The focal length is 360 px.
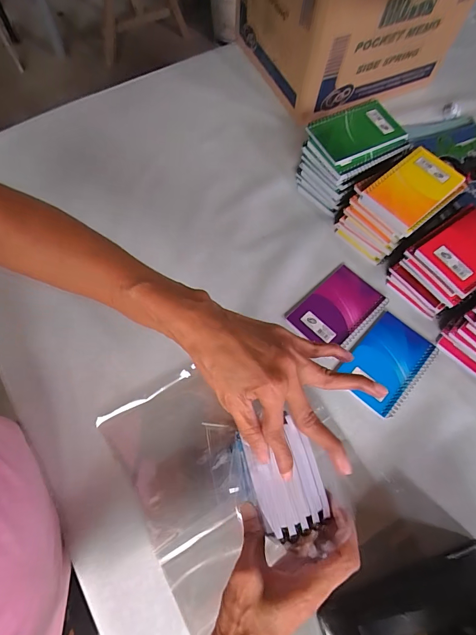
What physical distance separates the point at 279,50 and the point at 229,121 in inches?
9.08

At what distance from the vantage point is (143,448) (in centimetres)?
43.3

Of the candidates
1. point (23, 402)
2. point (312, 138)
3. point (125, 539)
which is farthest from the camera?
point (312, 138)

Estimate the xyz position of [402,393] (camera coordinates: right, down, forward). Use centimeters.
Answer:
(21.6, 10.0, 47.1)

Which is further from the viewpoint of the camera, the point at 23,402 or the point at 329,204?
the point at 329,204

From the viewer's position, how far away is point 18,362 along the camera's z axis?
0.468m

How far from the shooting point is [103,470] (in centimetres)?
42.2

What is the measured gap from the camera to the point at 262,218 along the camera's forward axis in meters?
0.573

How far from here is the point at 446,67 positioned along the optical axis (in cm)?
83.4

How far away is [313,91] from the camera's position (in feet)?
2.014

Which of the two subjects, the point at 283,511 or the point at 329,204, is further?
the point at 329,204

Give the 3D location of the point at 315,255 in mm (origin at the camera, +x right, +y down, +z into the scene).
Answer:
(121, -96, 557)

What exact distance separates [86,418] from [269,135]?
589 millimetres

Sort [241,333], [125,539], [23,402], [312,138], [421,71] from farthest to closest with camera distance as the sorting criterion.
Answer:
[421,71]
[312,138]
[23,402]
[125,539]
[241,333]

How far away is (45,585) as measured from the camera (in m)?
0.312

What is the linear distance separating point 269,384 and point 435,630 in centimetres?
27.6

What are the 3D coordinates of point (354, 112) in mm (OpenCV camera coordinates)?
(184, -323, 565)

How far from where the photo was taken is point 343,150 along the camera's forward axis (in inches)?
21.55

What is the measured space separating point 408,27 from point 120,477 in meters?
0.820

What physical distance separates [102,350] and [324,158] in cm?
42.2

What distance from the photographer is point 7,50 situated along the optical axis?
7.003 feet

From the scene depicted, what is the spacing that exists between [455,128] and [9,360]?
86.7 centimetres

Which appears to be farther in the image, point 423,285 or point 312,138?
point 312,138
